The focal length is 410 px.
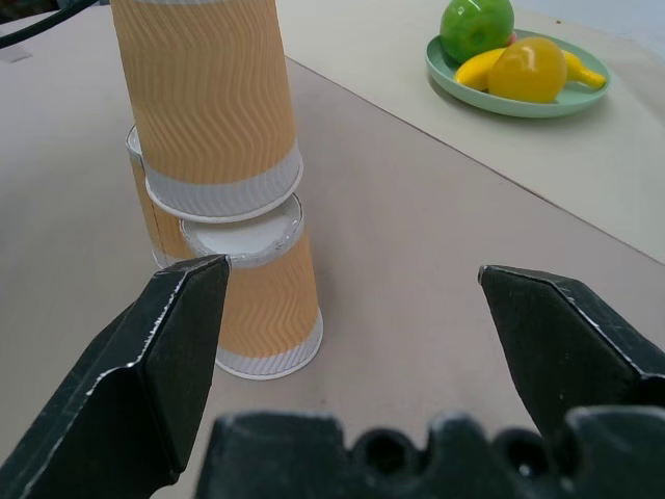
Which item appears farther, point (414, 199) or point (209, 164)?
point (414, 199)

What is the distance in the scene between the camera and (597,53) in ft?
1.682

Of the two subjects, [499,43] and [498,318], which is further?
[499,43]

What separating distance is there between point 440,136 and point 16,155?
1.170 ft

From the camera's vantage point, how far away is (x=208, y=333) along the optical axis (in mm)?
86

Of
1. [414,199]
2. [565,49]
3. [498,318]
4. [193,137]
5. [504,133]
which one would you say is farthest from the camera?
[565,49]

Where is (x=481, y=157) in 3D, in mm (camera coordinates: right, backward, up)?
(131, -354, 77)

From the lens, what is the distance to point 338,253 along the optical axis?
274mm

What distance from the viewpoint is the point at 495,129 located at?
386 mm

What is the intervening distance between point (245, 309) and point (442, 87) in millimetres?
361

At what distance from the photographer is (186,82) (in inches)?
5.13

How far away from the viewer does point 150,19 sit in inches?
4.75

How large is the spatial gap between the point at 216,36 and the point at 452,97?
354mm

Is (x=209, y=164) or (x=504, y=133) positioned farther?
(x=504, y=133)

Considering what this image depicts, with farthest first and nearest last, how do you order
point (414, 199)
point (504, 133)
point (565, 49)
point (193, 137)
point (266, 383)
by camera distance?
point (565, 49)
point (504, 133)
point (414, 199)
point (266, 383)
point (193, 137)

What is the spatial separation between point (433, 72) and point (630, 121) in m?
0.196

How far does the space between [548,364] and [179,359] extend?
0.217ft

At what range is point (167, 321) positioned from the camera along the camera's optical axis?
65 mm

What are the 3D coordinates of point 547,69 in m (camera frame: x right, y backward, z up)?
(0.193, -0.365, 0.158)

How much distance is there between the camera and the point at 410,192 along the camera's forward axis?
0.319m

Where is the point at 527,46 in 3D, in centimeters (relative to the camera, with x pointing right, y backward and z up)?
(18.1, -37.5, 18.4)

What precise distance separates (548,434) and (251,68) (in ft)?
0.423

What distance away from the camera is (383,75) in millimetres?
459
